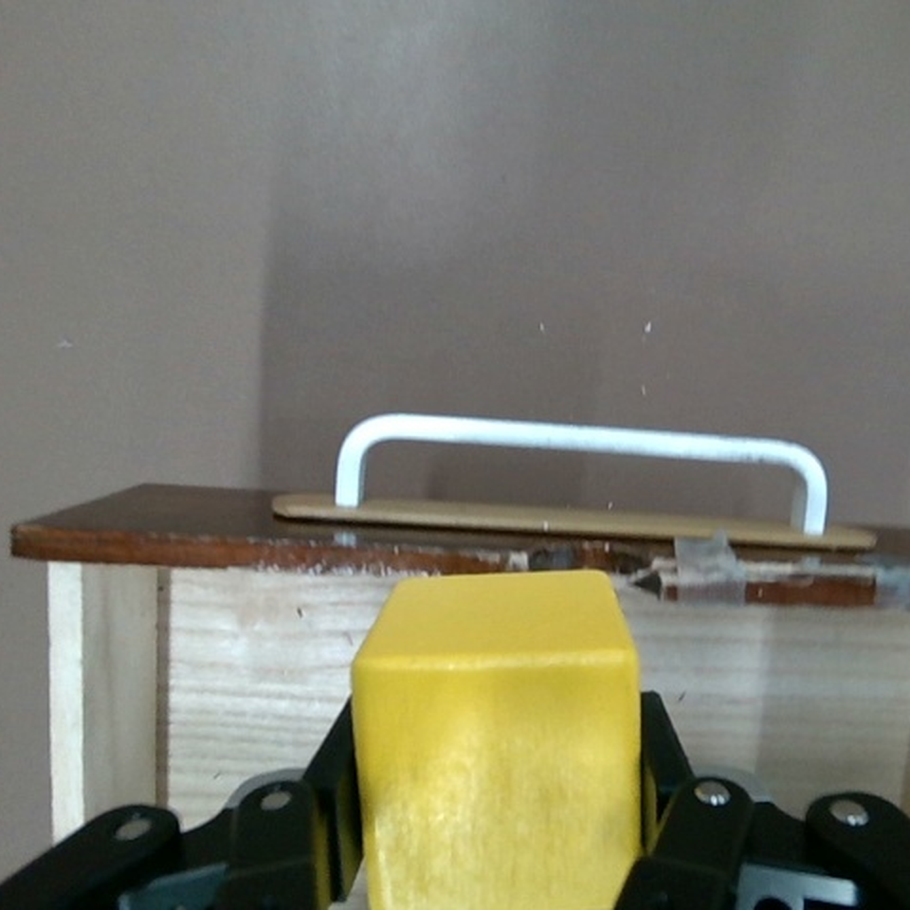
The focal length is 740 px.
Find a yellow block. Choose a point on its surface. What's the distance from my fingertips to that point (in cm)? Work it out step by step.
Where the fingertips would meet: at (506, 725), depth ~ 16.4 cm
Yellow block: at (493, 738), depth ~ 12.3 cm
Ahead = object depth - fingertip depth = 12.3 - 16.4 = -4.1 cm
Right of the fingertips ~ 0.1 cm
Down from the fingertips ~ -1.3 cm
Straight-line distance = sqrt(ahead**2 + right**2 + down**2) = sqrt((-4.1)**2 + 0.1**2 + (-1.3)**2) = 4.3 cm
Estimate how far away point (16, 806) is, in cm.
40.1
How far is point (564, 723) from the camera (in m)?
0.123
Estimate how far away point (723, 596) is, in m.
0.214
